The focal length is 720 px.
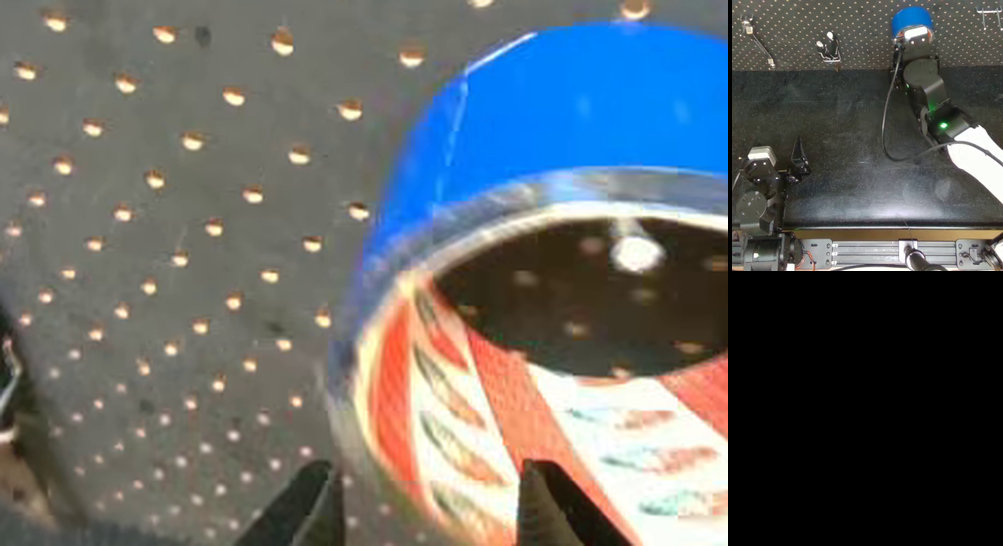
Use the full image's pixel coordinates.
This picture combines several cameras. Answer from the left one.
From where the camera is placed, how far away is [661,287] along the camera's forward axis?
145 mm

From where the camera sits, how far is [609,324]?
0.155m

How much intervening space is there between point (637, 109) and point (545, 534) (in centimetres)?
5.4

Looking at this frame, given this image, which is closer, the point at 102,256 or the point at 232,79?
the point at 232,79

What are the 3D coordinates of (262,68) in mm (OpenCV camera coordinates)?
(-20, -42, 150)

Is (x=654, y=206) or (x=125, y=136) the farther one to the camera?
(x=125, y=136)

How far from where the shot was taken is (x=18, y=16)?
6.38 inches

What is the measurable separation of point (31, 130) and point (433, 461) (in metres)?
0.128

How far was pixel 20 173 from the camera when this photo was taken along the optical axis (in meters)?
0.196

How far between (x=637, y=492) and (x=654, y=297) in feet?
0.131

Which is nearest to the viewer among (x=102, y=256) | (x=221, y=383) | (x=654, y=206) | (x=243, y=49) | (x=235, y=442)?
(x=654, y=206)

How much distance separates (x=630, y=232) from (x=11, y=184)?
0.526ft

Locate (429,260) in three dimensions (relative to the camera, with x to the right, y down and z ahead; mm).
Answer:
(9, -2, 94)

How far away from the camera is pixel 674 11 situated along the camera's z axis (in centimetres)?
11.4

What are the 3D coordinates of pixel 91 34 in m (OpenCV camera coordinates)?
(-0.059, -0.052, 0.159)

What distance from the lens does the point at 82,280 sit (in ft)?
0.719

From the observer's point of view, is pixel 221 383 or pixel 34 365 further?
pixel 34 365

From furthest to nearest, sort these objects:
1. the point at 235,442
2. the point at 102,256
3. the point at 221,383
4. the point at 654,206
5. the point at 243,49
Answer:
the point at 235,442, the point at 221,383, the point at 102,256, the point at 243,49, the point at 654,206

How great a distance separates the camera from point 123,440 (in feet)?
0.911

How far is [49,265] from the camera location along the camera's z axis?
21.9 cm

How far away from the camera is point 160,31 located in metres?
0.153

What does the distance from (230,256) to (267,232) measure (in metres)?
0.016

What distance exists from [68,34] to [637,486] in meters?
0.153
